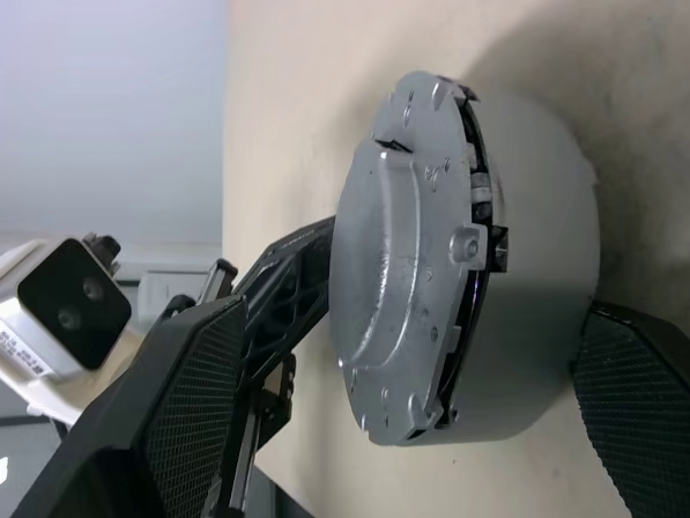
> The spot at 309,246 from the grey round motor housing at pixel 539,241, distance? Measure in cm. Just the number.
7.6
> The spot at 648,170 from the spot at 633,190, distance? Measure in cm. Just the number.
0.5
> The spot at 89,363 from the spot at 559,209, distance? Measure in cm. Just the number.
15.0
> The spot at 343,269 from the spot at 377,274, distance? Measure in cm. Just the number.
2.6
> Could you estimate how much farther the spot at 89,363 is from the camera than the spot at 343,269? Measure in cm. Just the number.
2.7
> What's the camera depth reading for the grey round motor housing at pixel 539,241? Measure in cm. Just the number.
7.7
